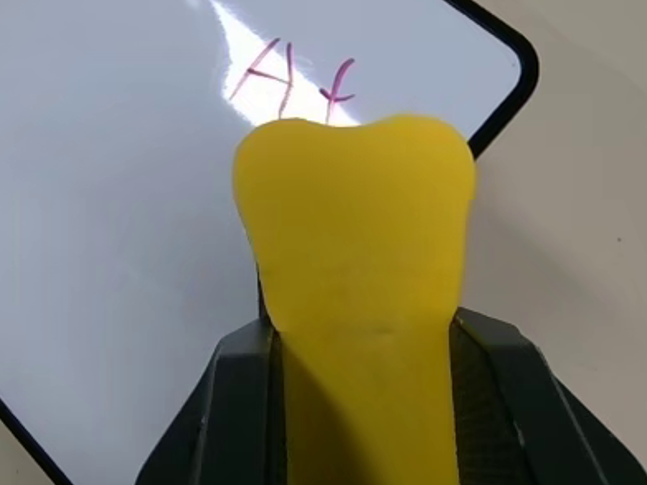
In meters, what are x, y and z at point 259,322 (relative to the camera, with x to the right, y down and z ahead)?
(-0.010, 0.012, 0.099)

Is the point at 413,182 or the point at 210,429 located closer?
the point at 210,429

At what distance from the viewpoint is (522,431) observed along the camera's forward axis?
0.221 feet

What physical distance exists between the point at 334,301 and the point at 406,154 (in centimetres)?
2.5

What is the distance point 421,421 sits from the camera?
0.298 ft

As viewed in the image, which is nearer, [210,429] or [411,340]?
[210,429]

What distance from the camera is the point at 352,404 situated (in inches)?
3.60

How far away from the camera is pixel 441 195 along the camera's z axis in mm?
99

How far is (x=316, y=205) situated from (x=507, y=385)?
39 millimetres

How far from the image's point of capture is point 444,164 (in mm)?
101

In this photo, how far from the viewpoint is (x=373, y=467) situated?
0.091 m

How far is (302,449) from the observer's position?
0.092 metres

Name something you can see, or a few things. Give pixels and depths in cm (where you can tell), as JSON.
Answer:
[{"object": "eraser", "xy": [357, 327], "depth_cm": 9.3}, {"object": "drawings", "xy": [288, 81]}]

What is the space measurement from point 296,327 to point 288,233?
0.046 feet

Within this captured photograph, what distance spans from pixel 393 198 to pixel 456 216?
0.010 meters

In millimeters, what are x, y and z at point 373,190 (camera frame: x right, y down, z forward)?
(7, -8, 98)

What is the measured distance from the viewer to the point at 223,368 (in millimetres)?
79
